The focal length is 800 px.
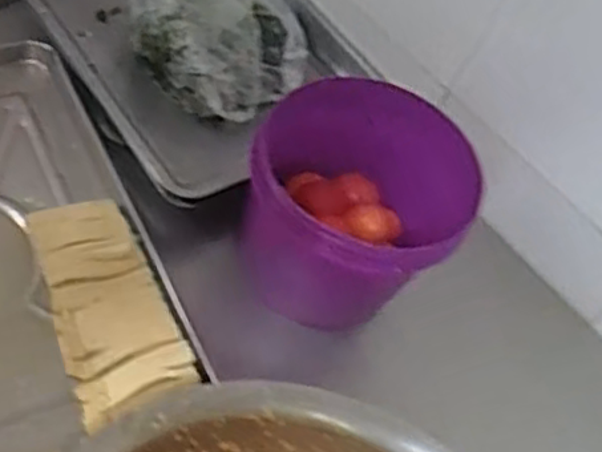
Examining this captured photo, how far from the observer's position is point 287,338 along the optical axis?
0.92m

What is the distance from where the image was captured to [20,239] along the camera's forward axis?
34.33 inches

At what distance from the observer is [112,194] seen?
3.071 feet

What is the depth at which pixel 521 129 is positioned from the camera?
974 mm

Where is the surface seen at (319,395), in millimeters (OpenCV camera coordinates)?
(9, 149, 736)

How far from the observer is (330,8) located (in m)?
1.15

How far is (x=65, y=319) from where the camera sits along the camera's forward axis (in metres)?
0.83

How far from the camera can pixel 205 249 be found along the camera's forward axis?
97.7 cm

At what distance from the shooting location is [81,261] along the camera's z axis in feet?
2.79

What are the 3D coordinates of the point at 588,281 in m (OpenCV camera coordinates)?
(0.304, 0.060, 1.016)

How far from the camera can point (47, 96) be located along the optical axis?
997mm

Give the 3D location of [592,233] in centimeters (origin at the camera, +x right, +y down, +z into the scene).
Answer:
(30.0, 0.6, 98.6)
